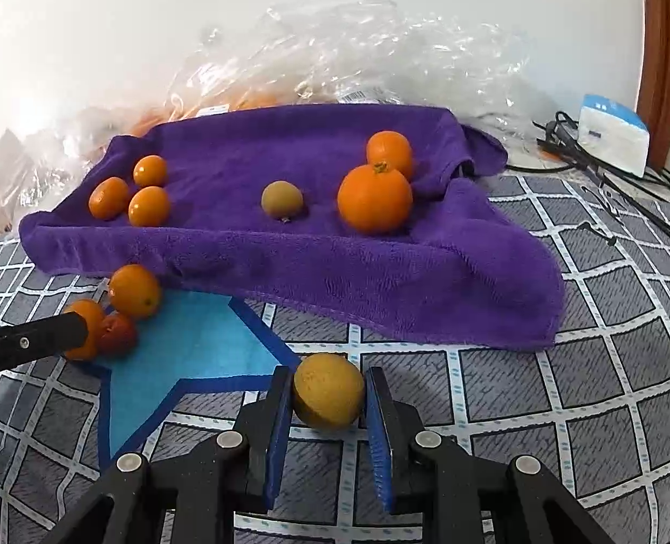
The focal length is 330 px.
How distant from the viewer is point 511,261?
0.124 metres

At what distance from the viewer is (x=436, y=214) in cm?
17.6

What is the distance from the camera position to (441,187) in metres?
0.188

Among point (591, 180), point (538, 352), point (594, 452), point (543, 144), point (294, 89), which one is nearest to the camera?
point (594, 452)

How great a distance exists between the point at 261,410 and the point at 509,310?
10.6 centimetres

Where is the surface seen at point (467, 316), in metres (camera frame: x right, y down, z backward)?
(0.056, 0.018, -0.132)

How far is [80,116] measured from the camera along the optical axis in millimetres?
328

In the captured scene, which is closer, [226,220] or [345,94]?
[226,220]

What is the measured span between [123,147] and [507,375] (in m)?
0.393

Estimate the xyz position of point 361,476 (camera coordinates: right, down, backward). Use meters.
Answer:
(0.010, 0.072, -0.101)

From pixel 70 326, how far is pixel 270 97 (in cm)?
33.3

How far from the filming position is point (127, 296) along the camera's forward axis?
0.499 ft

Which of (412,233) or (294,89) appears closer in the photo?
(412,233)

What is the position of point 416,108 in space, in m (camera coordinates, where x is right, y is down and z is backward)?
(0.072, -0.147, -0.265)

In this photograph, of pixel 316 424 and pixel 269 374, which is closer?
pixel 316 424

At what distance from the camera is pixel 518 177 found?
226 mm

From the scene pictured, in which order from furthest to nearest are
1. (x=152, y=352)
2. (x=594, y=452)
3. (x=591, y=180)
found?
(x=591, y=180), (x=152, y=352), (x=594, y=452)

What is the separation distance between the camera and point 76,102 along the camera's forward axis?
1.405ft

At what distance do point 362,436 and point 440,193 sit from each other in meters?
0.144

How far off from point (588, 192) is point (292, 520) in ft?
0.974

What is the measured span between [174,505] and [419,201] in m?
0.196

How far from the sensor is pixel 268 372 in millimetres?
138

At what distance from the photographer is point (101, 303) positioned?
17.9cm
